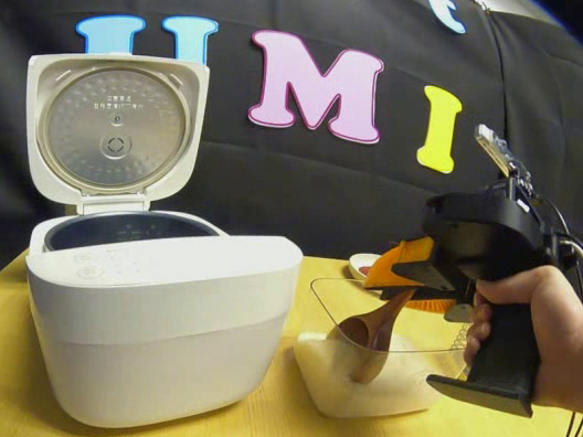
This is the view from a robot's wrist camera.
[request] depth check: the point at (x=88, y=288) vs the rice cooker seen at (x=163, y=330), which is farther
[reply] the rice cooker seen at (x=163, y=330)
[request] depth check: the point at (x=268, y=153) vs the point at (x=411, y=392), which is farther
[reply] the point at (x=268, y=153)
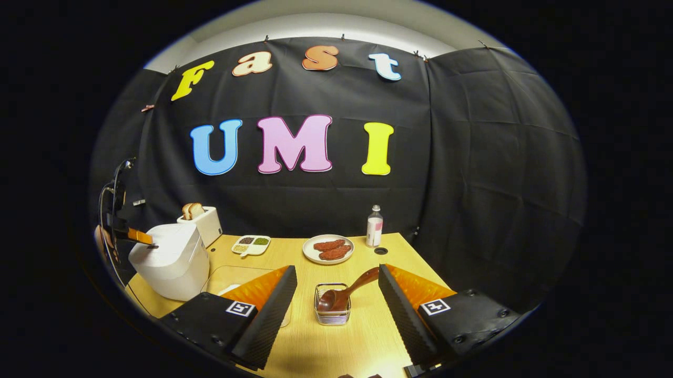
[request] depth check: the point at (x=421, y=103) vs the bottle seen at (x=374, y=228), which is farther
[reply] the point at (x=421, y=103)
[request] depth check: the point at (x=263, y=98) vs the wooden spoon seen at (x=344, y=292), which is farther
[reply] the point at (x=263, y=98)
